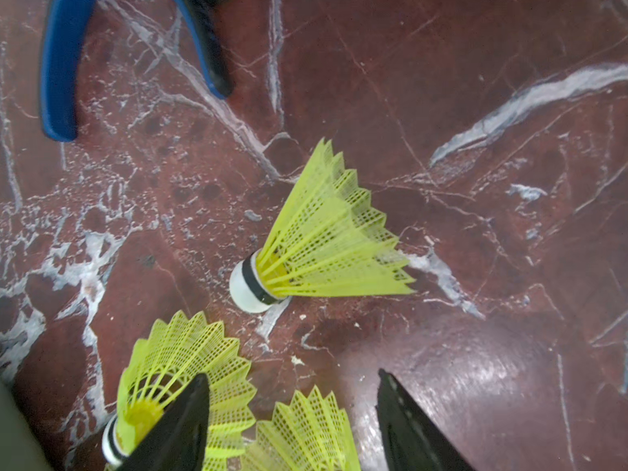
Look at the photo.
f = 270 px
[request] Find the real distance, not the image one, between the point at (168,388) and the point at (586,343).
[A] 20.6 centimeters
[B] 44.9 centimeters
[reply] [A] 20.6 centimeters
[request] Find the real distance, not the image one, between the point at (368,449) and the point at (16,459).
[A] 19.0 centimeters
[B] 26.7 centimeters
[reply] [A] 19.0 centimeters
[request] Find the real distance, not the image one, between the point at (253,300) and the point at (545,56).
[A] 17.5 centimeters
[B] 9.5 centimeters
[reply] [A] 17.5 centimeters
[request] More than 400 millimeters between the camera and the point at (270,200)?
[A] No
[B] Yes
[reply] [A] No
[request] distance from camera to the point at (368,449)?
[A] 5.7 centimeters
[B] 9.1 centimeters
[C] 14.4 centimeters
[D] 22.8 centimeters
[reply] [C] 14.4 centimeters
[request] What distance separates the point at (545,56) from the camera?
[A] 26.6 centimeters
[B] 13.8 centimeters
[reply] [B] 13.8 centimeters
